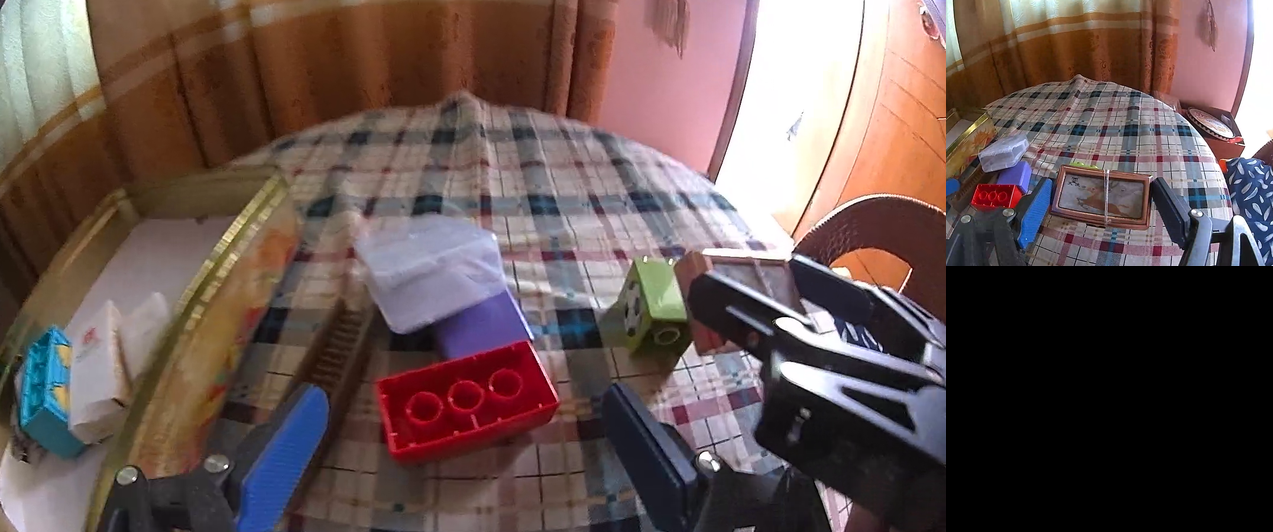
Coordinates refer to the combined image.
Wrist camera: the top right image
camera proximity the spot at (1155, 77) vs the spot at (970, 171) - The spot at (970, 171)
depth reading for the gold tin @ (966, 140) - 18.2 cm
camera-nearest of the spot at (1223, 105) and the copper box @ (1101, 198) - The copper box @ (1101, 198)
camera depth of the spot at (1028, 35) - 50.7 cm
Euclidean the copper box @ (1101, 198)–the spot at (1122, 58) - 59.0 cm
farther target (the spot at (1059, 47), the spot at (1113, 223)) - The spot at (1059, 47)
